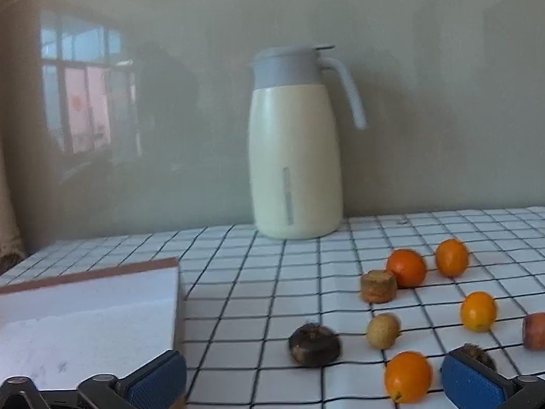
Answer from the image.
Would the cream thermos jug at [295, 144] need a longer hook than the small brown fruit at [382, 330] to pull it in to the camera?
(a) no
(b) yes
(b) yes
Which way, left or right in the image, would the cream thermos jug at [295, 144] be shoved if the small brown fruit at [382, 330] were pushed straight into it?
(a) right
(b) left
(b) left
